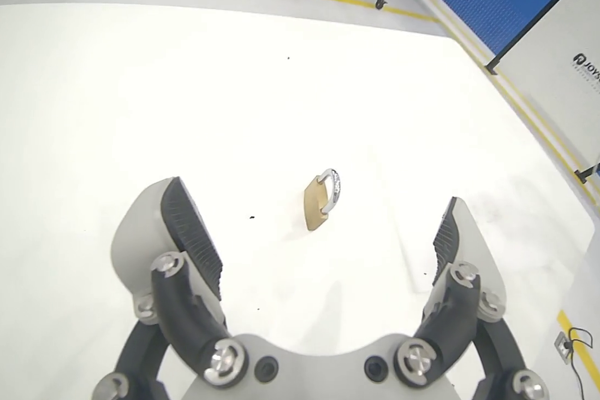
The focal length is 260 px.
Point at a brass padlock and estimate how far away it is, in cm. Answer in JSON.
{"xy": [317, 203], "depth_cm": 24.1}
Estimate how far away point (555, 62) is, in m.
2.352
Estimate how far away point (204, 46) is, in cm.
30.8
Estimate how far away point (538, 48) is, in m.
2.425
